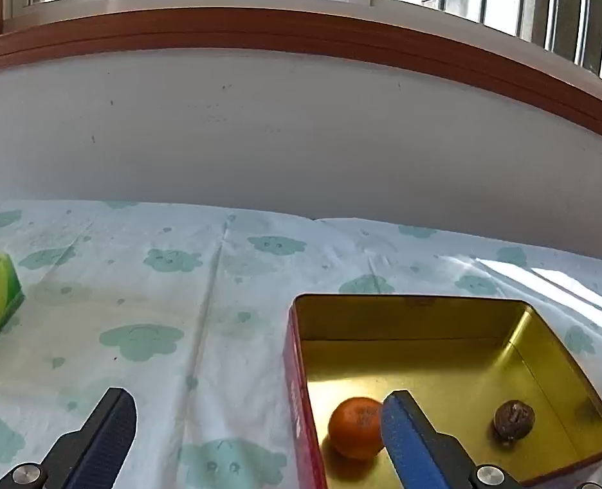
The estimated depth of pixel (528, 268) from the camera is 51.0 centimetres.
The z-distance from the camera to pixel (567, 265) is 54.1 centimetres.
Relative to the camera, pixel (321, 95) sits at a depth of 59.1 centimetres.
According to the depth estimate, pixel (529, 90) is 56.7 centimetres from the camera.
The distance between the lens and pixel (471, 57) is 54.7 centimetres.
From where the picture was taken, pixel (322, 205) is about 67.3 centimetres away.
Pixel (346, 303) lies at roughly 30.8 centimetres from the camera.
